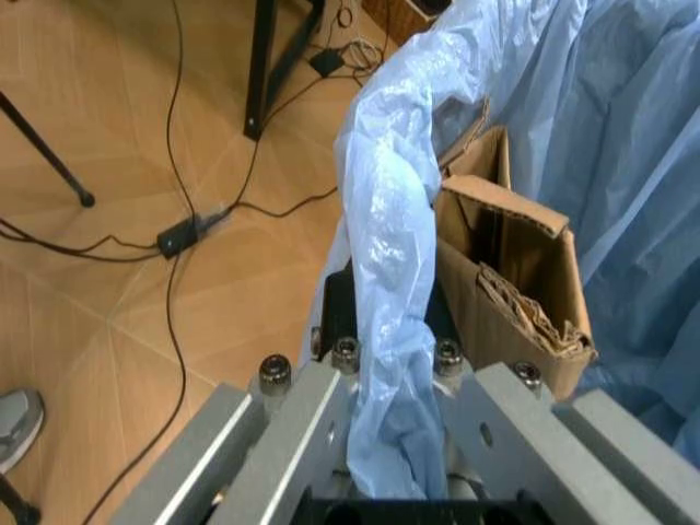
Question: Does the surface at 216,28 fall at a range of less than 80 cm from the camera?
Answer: no

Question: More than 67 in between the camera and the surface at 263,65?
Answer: no

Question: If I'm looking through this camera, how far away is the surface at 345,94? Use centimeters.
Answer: 154.8 cm

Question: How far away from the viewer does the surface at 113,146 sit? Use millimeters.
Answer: 1071 mm

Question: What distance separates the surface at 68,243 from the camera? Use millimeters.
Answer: 891 mm

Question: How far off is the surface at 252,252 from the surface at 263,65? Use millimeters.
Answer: 436 mm

